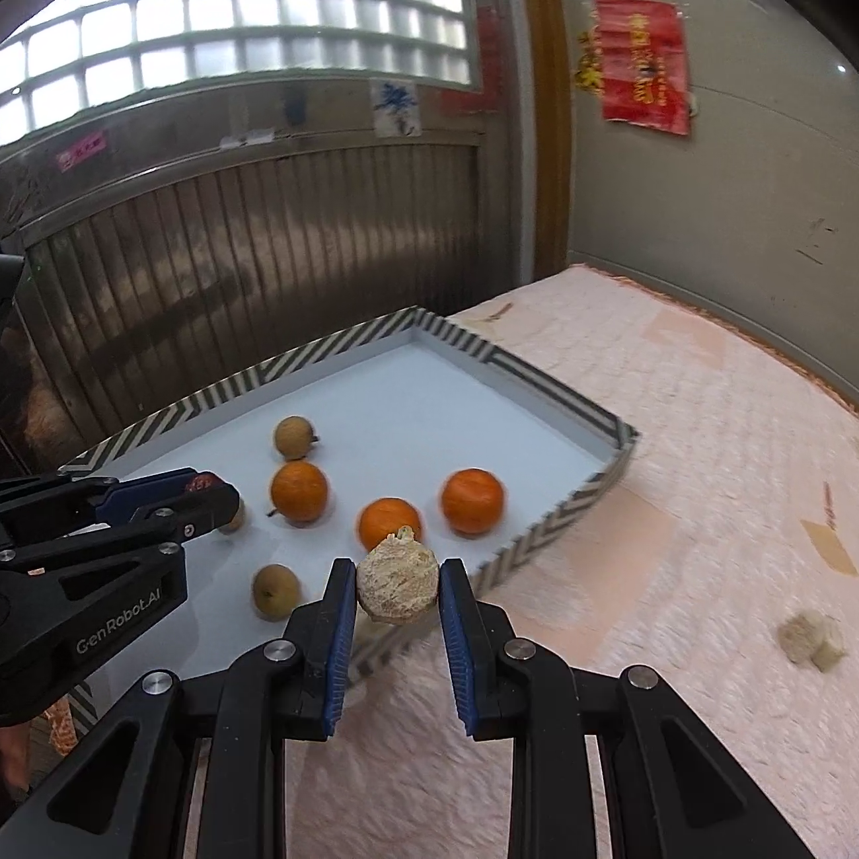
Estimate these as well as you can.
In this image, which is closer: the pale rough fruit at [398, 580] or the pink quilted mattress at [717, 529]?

the pale rough fruit

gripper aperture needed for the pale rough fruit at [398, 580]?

2.7 cm

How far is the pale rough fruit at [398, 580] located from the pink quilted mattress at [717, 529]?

21.7 cm

